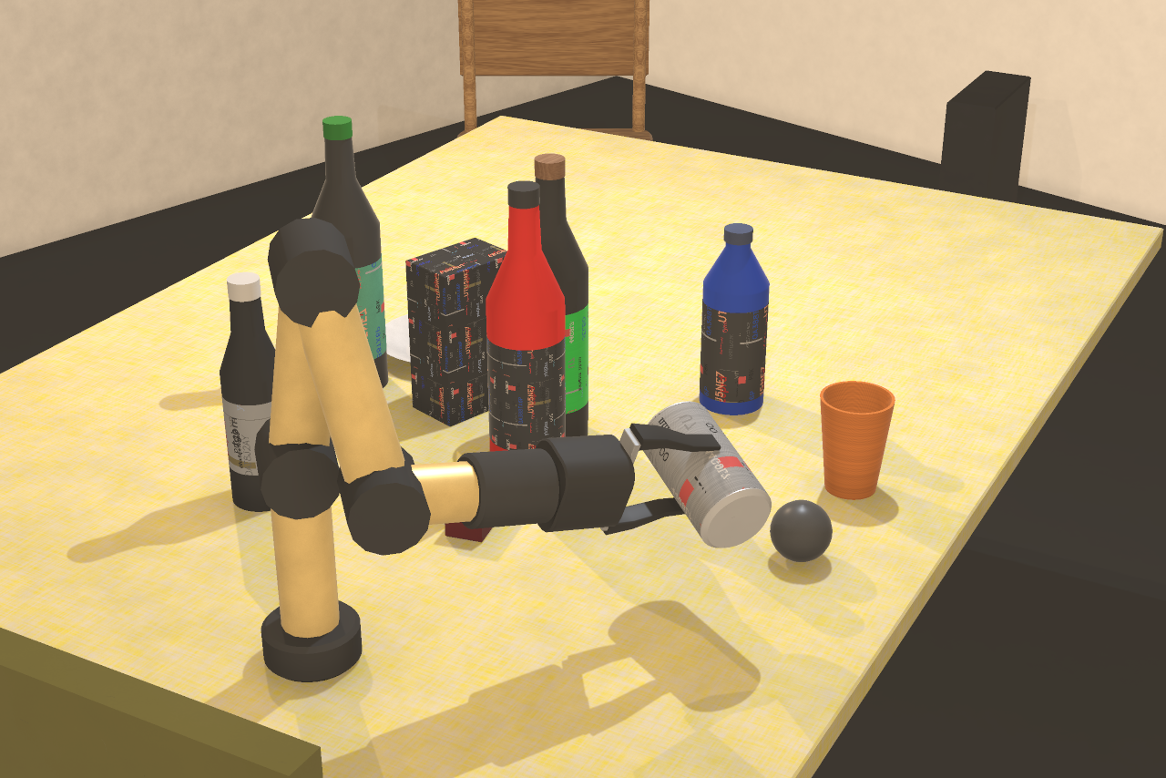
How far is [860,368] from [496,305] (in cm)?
50.9

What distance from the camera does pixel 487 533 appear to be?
1618 millimetres

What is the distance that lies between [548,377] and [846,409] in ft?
0.976

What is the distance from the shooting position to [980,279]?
2176mm

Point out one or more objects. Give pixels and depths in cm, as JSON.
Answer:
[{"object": "cup", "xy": [854, 436], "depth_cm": 164.0}, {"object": "ball", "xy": [801, 530], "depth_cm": 154.4}]

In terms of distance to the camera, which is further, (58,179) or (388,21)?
(388,21)

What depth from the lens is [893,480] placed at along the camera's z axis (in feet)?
5.623

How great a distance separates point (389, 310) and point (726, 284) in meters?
0.491

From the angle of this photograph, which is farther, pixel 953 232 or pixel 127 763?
pixel 953 232

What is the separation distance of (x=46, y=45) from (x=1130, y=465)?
9.184 feet

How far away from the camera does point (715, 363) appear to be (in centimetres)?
182.1

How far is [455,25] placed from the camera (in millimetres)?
5316

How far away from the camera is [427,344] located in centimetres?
179.7

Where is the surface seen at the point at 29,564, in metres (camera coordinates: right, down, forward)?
(-0.506, 0.160, 1.574)

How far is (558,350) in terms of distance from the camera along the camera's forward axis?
1.652 m

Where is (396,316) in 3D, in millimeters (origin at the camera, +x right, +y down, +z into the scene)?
(-224, -87, 2071)

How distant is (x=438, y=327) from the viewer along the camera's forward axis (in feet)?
5.817

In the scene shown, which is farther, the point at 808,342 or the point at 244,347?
the point at 808,342
